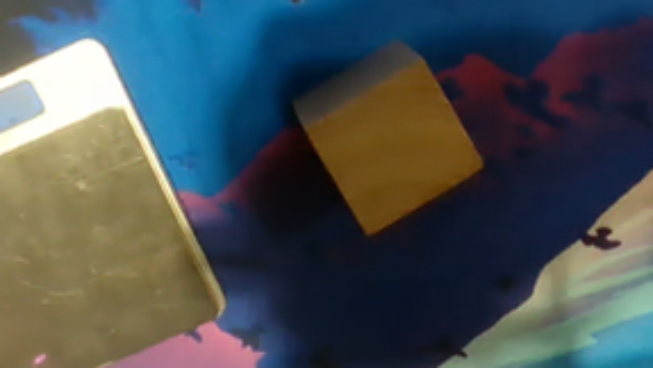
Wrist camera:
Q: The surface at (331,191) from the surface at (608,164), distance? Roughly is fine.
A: 4 inches
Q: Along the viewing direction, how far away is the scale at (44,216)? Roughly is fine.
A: 16 inches
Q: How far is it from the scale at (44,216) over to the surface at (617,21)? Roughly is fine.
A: 9 inches
